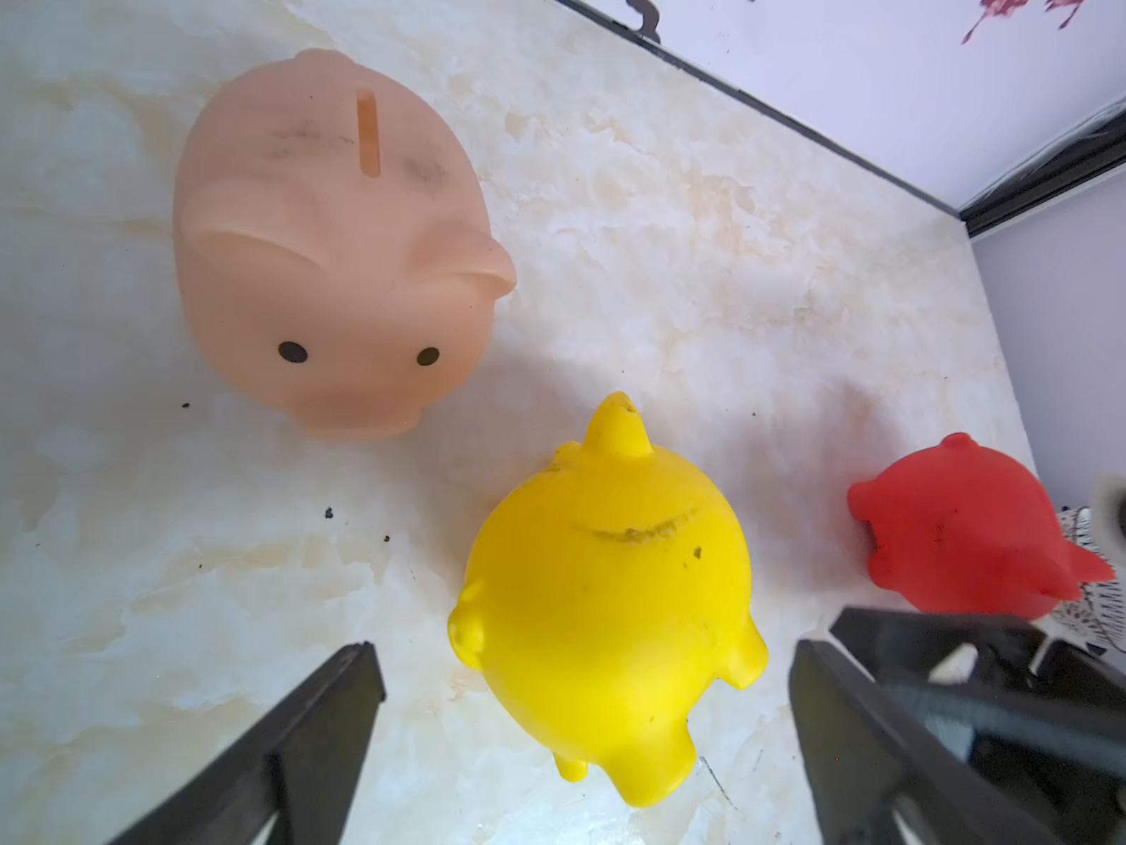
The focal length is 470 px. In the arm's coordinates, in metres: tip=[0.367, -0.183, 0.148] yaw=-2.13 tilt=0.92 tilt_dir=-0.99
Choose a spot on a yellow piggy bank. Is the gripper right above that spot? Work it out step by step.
Yellow piggy bank: pixel (601, 623)
Going straight down, the gripper lands at: (482, 642)
Gap right in the picture ≈ 0.027 m
Gap up in the picture ≈ 0.005 m
Picture right, in the arm's axes = (cos(yaw), sin(yaw)) = (cos(-2.13), sin(-2.13)) = (-0.531, -0.848)
Picture up, in the arm's axes = (-sin(yaw), cos(yaw)) = (0.848, -0.531)
Move = gap right × picture right + gap up × picture up = 0.027 × (-0.531, -0.848) + 0.005 × (0.848, -0.531) = (-0.010, -0.026) m
New position = tip + move = (0.367, -0.183) + (-0.010, -0.026) = (0.357, -0.209) m
Length of the move = √((-0.010)² + (-0.026)²) = 0.028 m
Lined up (within 0.02 m)? 0.028 ≥ 0.02, so no
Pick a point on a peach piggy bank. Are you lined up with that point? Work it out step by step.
Peach piggy bank: pixel (343, 268)
Going straight down, the gripper lands at: (482, 642)
Gap right in the picture ≈ -0.053 m
Gap up in the picture ≈ 0.089 m
Picture right, in the arm's axes = (cos(yaw), sin(yaw)) = (cos(-2.13), sin(-2.13)) = (-0.531, -0.848)
Picture up, in the arm's axes = (-sin(yaw), cos(yaw)) = (0.848, -0.531)
Move = gap right × picture right + gap up × picture up = -0.053 × (-0.531, -0.848) + 0.089 × (0.848, -0.531) = (0.104, -0.002) m
New position = tip + move = (0.367, -0.183) + (0.104, -0.002) = (0.471, -0.185) m
Length of the move = √(0.104² + (-0.002)²) = 0.104 m
Lined up (within 0.02 m)? 0.104 ≥ 0.02, so no
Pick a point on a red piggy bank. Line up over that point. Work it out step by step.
Red piggy bank: pixel (972, 547)
Going straight down, the gripper lands at: (482, 642)
Gap right in the picture ≈ 0.302 m
Gap up in the picture ≈ 0.033 m
Picture right, in the arm's axes = (cos(yaw), sin(yaw)) = (cos(-2.13), sin(-2.13)) = (-0.531, -0.848)
Picture up, in the arm's axes = (-sin(yaw), cos(yaw)) = (0.848, -0.531)
Move = gap right × picture right + gap up × picture up = 0.302 × (-0.531, -0.848) + 0.033 × (0.848, -0.531) = (-0.132, -0.274) m
New position = tip + move = (0.367, -0.183) + (-0.132, -0.274) = (0.235, -0.457) m
Length of the move = √((-0.132)² + (-0.274)²) = 0.304 m
Already lined up (within 0.02 m)? 0.304 ≥ 0.02, so no
